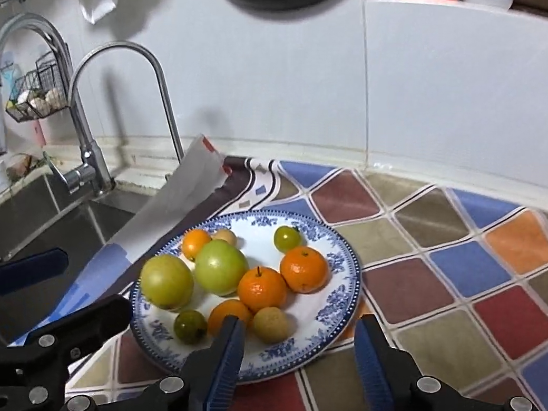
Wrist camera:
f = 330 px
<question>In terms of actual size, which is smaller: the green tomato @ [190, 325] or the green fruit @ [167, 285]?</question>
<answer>The green tomato.</answer>
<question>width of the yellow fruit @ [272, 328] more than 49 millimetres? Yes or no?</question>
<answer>No.</answer>
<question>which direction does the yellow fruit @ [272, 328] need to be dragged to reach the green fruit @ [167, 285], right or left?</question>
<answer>Left.</answer>
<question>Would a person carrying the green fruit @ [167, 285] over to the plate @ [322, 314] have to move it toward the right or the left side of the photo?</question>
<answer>Right.</answer>
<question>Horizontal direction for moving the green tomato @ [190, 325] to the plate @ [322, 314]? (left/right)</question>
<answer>Right.</answer>
